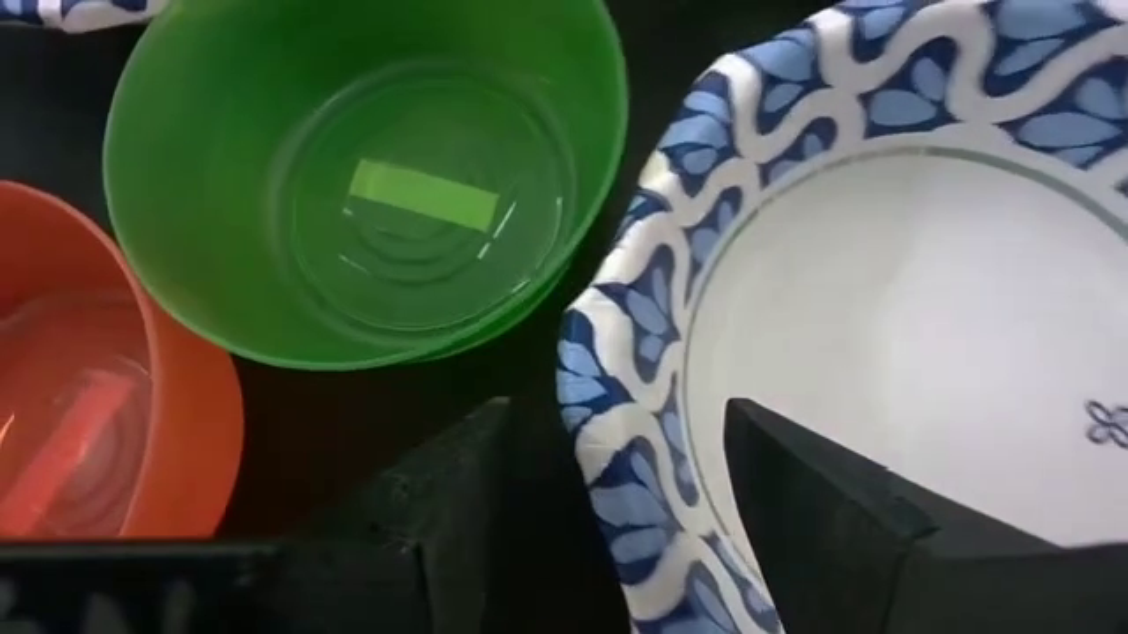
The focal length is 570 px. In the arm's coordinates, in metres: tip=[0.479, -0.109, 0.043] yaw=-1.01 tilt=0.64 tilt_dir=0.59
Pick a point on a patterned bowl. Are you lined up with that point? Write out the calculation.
Patterned bowl: at (864, 272)
Where the gripper would land if lowered vertically: (621, 422)
Offset right in the picture ≈ 0.068 m
Offset up in the picture ≈ 0.043 m
Picture right, in the arm's axes = (cos(yaw), sin(yaw)) = (cos(-1.01), sin(-1.01)) = (0.532, -0.847)
Picture up, in the arm's axes = (-sin(yaw), cos(yaw)) = (0.847, 0.532)
Move = offset right * picture right + offset up * picture up = 0.068 * (0.532, -0.847) + 0.043 * (0.847, 0.532) = (0.073, -0.035) m
New position = tip + move = (0.479, -0.109) + (0.073, -0.035) = (0.552, -0.144) m
Length of the move = sqrt(0.073^2 + (-0.035)^2) = 0.081 m
Lined up (within 0.02 m)? 0.081 >= 0.02, so no
